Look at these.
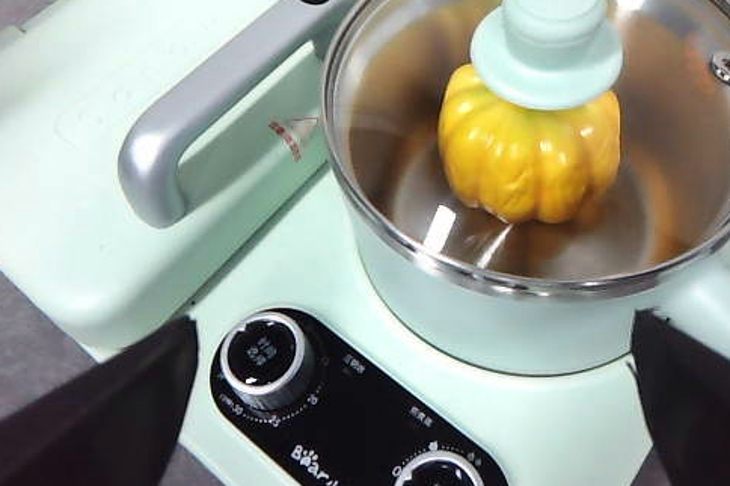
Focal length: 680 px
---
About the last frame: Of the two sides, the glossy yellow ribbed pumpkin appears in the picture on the right.
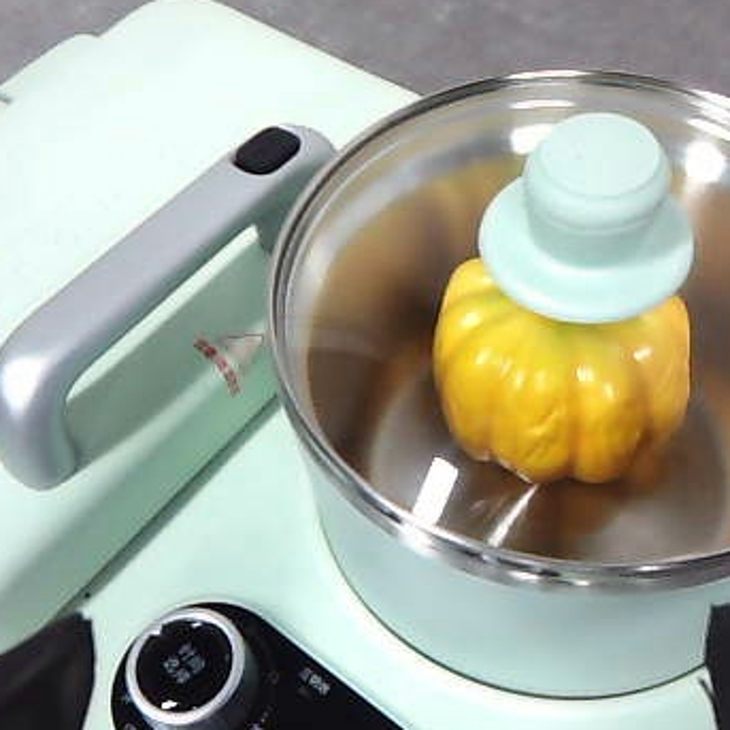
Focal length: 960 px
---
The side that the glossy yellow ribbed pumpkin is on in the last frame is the right.
